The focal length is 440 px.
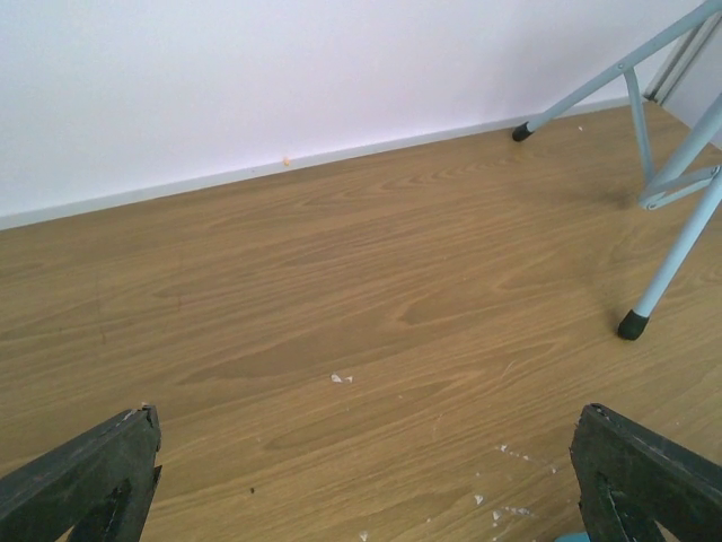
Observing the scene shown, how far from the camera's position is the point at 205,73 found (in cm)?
41.9

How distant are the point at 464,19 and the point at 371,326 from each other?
1.182ft

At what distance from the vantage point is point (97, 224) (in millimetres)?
437

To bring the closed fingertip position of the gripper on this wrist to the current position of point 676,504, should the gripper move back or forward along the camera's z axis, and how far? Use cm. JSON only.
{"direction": "back", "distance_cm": 3.1}

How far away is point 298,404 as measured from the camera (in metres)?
0.346

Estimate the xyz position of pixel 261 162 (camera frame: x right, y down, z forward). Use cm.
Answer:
(-11.6, -13.4, 52.4)

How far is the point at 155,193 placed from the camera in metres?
0.470

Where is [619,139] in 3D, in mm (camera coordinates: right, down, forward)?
(366, -191, 616)

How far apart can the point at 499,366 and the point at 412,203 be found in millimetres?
205

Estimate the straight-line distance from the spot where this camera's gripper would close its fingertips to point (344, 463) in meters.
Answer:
0.250

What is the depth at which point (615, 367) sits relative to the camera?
392 millimetres

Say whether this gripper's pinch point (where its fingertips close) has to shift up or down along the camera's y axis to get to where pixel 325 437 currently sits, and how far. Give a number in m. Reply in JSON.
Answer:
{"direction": "down", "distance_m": 0.088}

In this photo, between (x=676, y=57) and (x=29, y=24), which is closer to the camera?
(x=29, y=24)

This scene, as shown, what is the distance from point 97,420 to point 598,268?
1.575 feet

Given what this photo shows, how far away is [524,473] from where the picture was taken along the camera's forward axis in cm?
32.9

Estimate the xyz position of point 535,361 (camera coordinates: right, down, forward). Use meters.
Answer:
(0.155, 0.076, 0.388)

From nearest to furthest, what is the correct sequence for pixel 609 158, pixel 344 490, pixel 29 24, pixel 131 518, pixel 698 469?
pixel 698 469 → pixel 131 518 → pixel 344 490 → pixel 29 24 → pixel 609 158

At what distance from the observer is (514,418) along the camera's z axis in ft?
1.165

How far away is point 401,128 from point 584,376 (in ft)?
1.203

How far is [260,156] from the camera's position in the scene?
20.33 inches

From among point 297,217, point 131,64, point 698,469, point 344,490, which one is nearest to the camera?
point 698,469

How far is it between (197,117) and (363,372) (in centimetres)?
30.5

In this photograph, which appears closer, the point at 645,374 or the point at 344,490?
the point at 344,490

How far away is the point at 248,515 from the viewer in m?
0.297

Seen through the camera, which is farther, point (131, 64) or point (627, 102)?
point (627, 102)

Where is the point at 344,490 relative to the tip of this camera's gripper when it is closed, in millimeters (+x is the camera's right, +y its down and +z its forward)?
(-11, 118, 216)

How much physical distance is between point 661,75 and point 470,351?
2.085 ft
